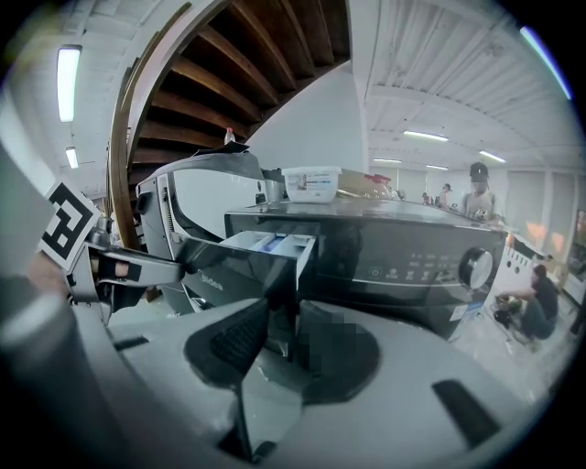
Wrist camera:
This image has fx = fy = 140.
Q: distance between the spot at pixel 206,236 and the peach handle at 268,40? This image doesn't seem to have a peach handle in it.
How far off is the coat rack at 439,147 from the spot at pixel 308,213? I can't answer that: there isn't a coat rack in the photo.
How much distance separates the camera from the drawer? About 24.2 cm.
